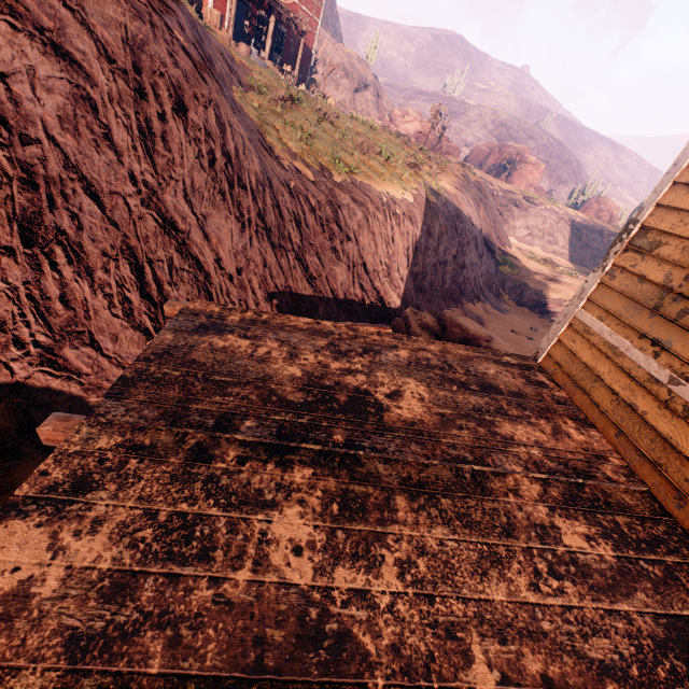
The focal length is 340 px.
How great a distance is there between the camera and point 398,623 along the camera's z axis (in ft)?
5.54

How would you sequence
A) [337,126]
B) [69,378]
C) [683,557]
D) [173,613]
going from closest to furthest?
[173,613] → [683,557] → [69,378] → [337,126]

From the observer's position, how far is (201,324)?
362 centimetres

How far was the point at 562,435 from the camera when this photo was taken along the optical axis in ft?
10.6

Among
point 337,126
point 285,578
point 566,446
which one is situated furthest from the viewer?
point 337,126

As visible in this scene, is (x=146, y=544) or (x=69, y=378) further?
(x=69, y=378)

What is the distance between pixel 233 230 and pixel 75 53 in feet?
14.4

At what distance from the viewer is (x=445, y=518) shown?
2.25 metres

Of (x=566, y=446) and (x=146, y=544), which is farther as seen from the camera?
(x=566, y=446)

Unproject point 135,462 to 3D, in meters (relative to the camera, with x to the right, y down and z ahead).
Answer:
(-1.31, 0.74, 2.15)

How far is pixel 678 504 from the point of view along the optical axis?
2662 millimetres

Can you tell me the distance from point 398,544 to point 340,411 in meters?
1.12

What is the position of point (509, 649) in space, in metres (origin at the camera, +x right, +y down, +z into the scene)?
(0.81, 1.50, 1.69)

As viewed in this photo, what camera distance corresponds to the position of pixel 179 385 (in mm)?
2779

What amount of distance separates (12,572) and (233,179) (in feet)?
30.7

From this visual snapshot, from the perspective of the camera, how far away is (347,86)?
41.4 meters

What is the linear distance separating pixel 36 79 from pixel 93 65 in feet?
3.60

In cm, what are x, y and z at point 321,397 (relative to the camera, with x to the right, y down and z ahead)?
(-20, 47, 301)

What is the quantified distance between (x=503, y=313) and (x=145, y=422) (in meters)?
22.2

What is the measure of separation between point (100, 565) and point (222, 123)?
9950 millimetres

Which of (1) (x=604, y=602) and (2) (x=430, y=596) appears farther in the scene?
(1) (x=604, y=602)

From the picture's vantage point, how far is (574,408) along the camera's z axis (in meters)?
3.69

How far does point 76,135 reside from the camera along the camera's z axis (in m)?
7.03
